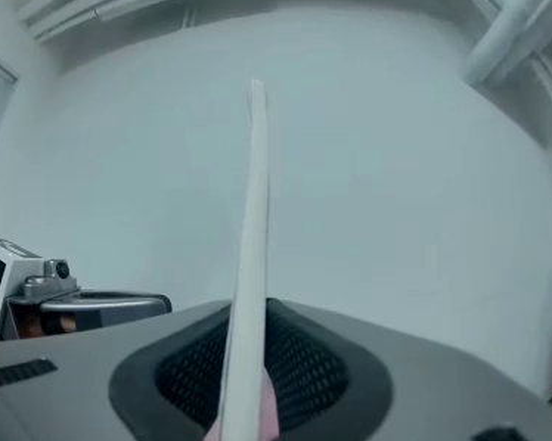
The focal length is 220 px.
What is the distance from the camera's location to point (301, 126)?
85.4 centimetres

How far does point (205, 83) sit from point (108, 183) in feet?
2.154

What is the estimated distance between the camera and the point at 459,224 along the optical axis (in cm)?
78.2

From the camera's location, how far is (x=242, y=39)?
0.946 metres

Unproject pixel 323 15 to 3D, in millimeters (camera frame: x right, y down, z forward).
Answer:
(310, -1180, 969)

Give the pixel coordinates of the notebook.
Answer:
(256, 217)

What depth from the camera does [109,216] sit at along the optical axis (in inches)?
31.20

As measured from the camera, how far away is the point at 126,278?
0.747m

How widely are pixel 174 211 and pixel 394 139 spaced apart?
94.2 centimetres

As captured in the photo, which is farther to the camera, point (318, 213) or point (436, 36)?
point (436, 36)

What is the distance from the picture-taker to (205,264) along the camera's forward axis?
76.2 cm

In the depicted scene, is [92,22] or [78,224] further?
[92,22]

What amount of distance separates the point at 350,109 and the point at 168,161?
2.647 ft

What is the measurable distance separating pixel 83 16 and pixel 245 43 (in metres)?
1.091

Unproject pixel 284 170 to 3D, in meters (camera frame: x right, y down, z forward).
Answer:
(0.032, -0.189, 0.823)

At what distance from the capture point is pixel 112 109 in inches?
35.07

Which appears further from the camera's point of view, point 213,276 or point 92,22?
point 92,22

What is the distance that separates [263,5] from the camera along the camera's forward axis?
99.5 cm
